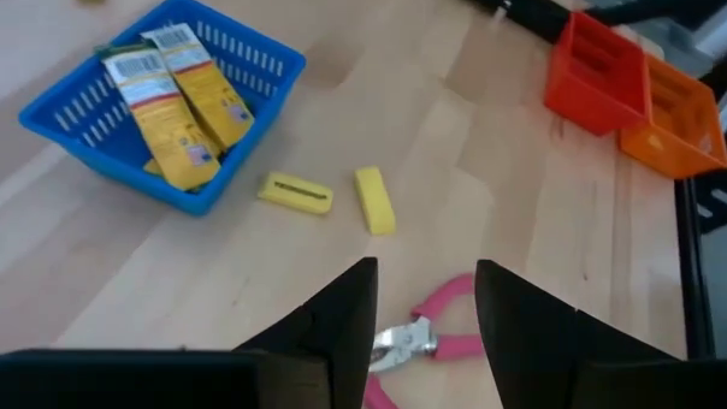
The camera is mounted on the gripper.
Would a coin placed midway between the yellow labelled pack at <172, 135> and the yellow eraser block at <370, 185> be on the left of the yellow eraser block at <370, 185> in the photo? Format: JSON -> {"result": "yes"}
Which thirds line would the yellow labelled pack have to cross the centre of the frame to reach: right or left? Format: JSON -> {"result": "right"}
